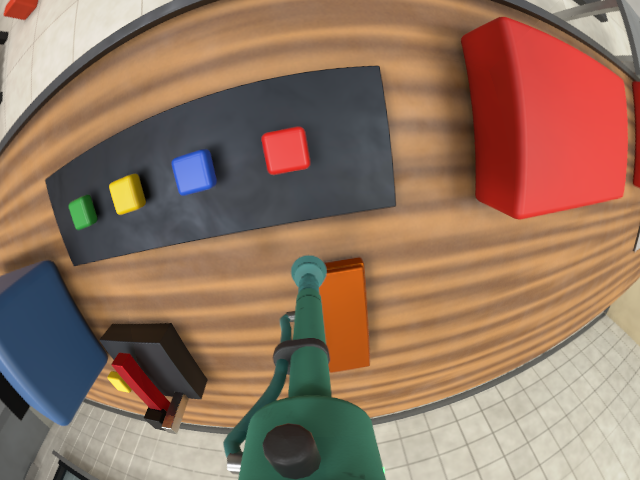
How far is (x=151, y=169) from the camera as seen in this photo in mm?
240

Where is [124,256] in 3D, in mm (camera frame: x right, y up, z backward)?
(-290, -24, -292)

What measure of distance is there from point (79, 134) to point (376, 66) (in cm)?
40.4

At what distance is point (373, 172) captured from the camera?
0.258 m

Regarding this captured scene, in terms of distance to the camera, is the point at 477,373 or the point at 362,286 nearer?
the point at 362,286

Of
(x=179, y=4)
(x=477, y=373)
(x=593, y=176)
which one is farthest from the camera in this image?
(x=477, y=373)

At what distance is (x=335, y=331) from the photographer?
0.317 meters

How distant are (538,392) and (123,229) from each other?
135.97 inches

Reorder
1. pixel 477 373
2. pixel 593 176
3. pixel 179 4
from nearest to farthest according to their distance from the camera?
pixel 179 4 < pixel 593 176 < pixel 477 373

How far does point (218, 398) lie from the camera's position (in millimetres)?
426

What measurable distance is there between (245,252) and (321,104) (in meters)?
0.193

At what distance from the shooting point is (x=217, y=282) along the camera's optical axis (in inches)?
12.38

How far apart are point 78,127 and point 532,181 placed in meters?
0.574

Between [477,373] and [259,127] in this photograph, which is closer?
[259,127]

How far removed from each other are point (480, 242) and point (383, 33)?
0.997 ft

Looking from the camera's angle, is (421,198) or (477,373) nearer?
(421,198)

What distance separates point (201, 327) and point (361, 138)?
1.141ft

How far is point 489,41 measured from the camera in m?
0.157

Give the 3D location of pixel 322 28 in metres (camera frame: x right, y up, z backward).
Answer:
(0.003, 0.229, -0.203)

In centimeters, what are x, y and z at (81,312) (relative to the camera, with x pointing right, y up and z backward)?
(-49.2, -14.9, -33.3)

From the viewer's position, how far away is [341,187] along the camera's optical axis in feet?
0.863

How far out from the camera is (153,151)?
0.762 ft

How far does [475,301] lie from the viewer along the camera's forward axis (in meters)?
0.355
